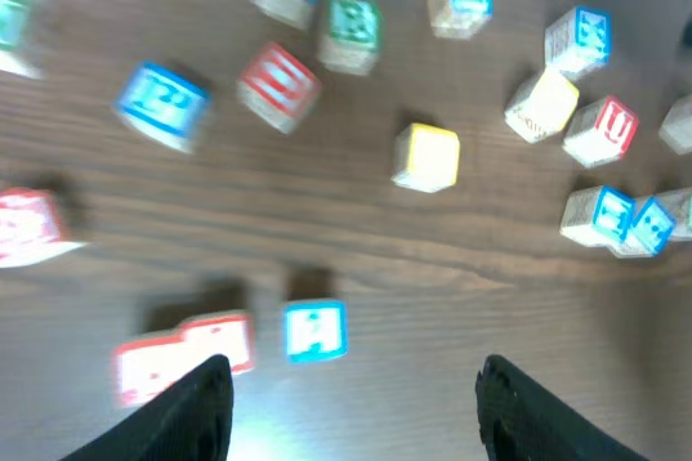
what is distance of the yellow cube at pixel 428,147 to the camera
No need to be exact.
10 inches

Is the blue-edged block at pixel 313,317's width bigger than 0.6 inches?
Yes

